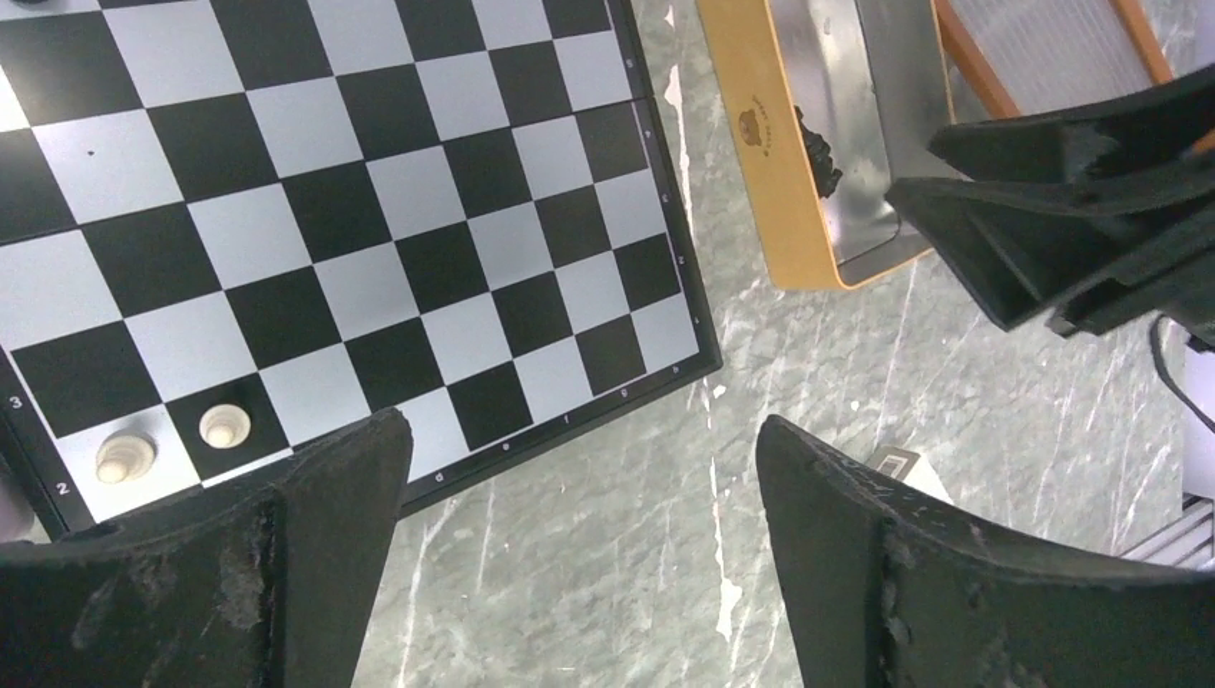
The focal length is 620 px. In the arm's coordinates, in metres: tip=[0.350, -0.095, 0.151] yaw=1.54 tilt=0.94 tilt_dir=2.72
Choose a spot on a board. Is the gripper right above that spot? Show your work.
Board: pixel (358, 215)
Spot straight below the gripper: (453, 374)
Gap right in the image ≈ -0.037 m
Gap up in the image ≈ 0.064 m
Image right, in the arm's axes = (cos(yaw), sin(yaw)) = (cos(1.54), sin(1.54)) = (0.031, 1.000)
Image up, in the arm's axes = (-sin(yaw), cos(yaw)) = (-1.000, 0.031)
Move = gap right × image right + gap up × image up = -0.037 × (0.031, 1.000) + 0.064 × (-1.000, 0.031) = (-0.065, -0.035) m
Goal = tip + move = (0.350, -0.095) + (-0.065, -0.035) = (0.285, -0.130) m
Length of the move = √((-0.065)² + (-0.035)²) = 0.074 m
Lined up (within 0.02 m)? 0.074 ≥ 0.02, so no
